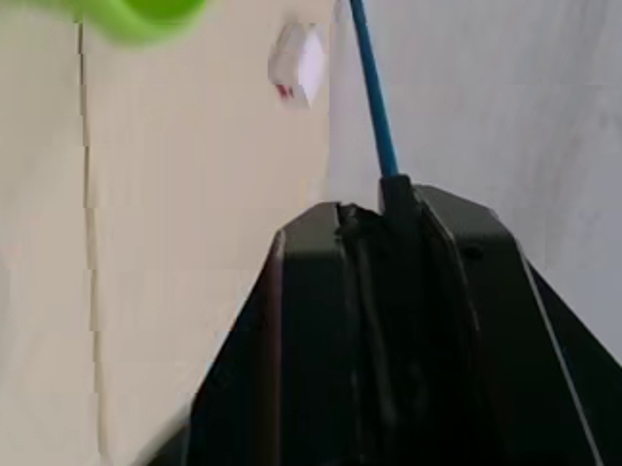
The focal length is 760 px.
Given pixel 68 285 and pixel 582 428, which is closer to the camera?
pixel 582 428

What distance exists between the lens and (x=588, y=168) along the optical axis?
64.9 centimetres

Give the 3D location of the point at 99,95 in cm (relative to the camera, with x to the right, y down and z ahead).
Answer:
(-10.0, -6.5, 35.5)

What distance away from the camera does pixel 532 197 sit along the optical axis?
2.212ft

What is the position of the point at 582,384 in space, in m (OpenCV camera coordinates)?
(0.023, 0.013, 0.064)

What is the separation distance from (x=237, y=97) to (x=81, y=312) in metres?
0.179

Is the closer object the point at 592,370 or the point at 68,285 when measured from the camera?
the point at 592,370

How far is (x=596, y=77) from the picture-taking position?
0.618 meters

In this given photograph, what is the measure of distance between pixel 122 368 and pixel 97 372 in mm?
23

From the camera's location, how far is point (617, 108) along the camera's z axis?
623 mm

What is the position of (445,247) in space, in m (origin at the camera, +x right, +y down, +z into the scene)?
(0.013, 0.001, 0.075)

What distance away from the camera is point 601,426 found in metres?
0.062

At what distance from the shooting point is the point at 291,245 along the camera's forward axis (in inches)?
3.05

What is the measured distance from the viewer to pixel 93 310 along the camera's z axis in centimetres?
39.6

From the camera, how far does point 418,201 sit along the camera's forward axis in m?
0.091

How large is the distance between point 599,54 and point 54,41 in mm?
462

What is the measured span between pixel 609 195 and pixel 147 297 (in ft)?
1.372

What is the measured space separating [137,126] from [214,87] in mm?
81

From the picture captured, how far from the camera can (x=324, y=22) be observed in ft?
1.926
